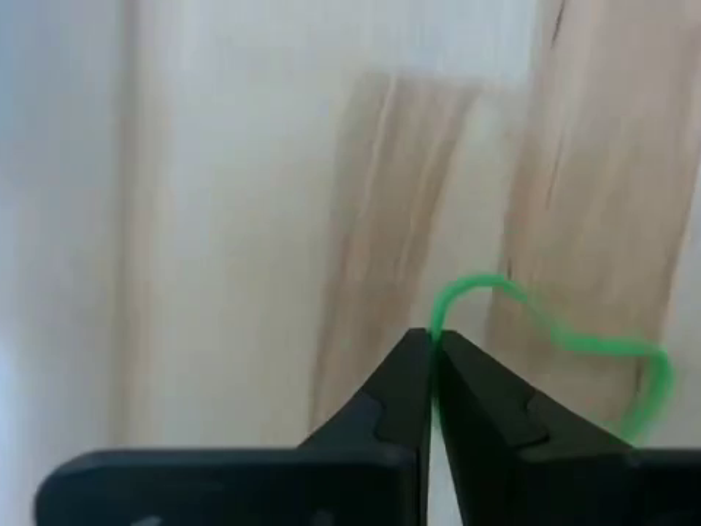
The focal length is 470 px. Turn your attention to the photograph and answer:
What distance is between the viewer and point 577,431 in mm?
59

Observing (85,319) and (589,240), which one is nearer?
(589,240)

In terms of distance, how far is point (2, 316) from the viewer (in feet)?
0.46

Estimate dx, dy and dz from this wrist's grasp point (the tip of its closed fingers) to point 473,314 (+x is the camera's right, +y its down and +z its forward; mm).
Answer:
(12, -7, 11)

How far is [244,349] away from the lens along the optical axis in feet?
0.43

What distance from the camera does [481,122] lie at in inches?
4.44

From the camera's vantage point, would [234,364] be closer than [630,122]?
No

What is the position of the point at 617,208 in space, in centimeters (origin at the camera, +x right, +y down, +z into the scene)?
(6.5, -1.3, 11.0)

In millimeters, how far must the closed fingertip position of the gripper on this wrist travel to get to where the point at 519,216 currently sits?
39

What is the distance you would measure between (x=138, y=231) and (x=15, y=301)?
0.140ft

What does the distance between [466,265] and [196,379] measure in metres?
0.08

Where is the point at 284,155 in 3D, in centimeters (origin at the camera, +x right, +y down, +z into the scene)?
(-1.6, -2.7, 12.2)

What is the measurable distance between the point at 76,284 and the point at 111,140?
0.04 meters

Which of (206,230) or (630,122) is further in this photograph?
(206,230)

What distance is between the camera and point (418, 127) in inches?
4.54

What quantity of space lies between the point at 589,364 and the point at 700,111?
6.7 cm

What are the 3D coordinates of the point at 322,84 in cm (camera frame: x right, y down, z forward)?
(-0.7, -4.4, 11.8)

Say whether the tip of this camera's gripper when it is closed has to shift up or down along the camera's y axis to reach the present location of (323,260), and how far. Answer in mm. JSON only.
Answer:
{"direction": "up", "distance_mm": 21}

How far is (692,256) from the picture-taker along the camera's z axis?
10.9 cm

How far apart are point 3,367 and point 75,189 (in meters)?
0.06

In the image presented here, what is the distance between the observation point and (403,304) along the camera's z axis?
122 millimetres

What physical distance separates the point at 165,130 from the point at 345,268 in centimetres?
5.8

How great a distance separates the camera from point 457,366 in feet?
0.28

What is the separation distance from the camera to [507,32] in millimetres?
109

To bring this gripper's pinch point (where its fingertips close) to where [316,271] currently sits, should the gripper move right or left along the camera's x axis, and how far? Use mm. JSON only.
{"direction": "left", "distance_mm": 28}
